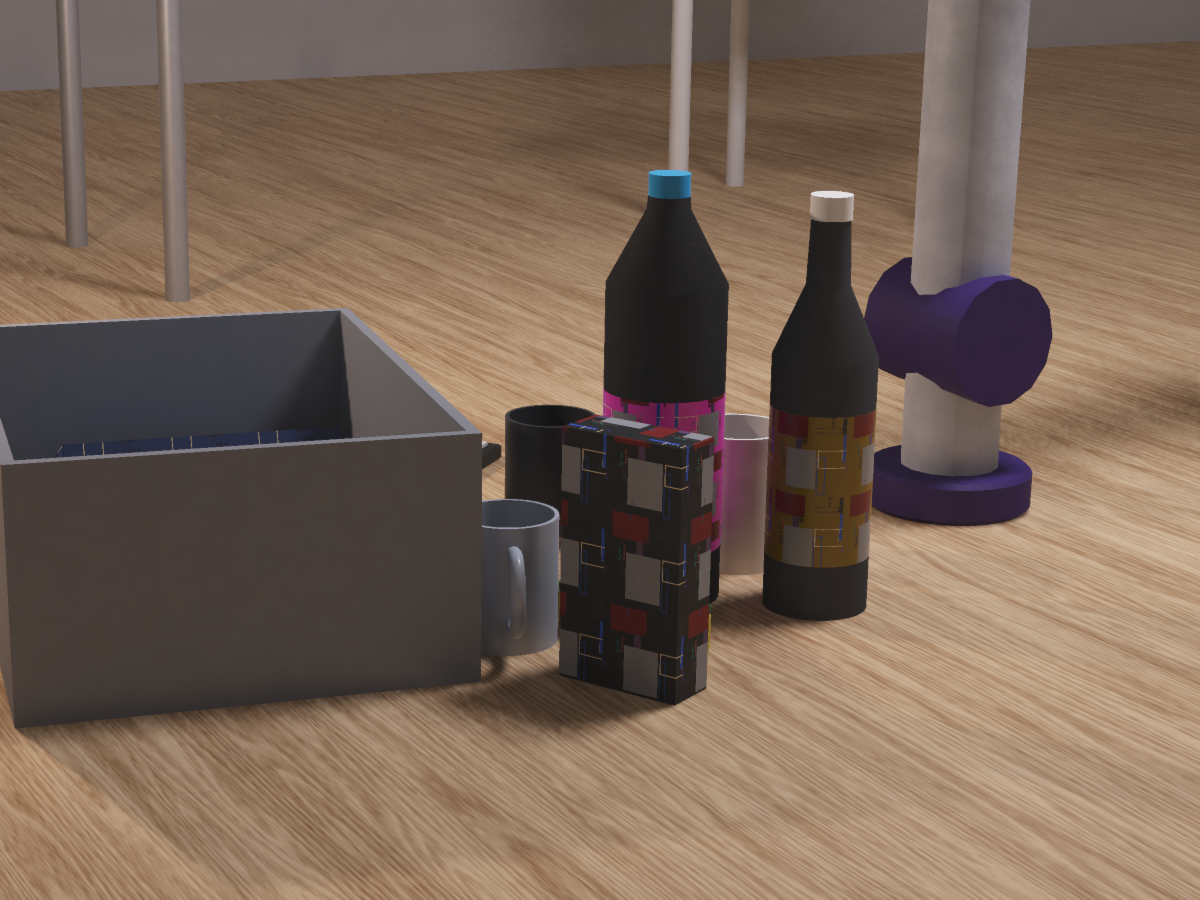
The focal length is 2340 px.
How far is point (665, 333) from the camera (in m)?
1.631
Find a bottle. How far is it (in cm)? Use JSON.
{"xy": [821, 435], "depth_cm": 163.6}
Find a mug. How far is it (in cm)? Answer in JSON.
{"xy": [519, 577], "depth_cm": 154.4}
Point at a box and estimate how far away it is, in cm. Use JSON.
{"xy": [635, 557], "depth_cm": 150.1}
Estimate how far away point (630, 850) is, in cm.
129.8
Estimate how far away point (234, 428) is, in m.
1.852
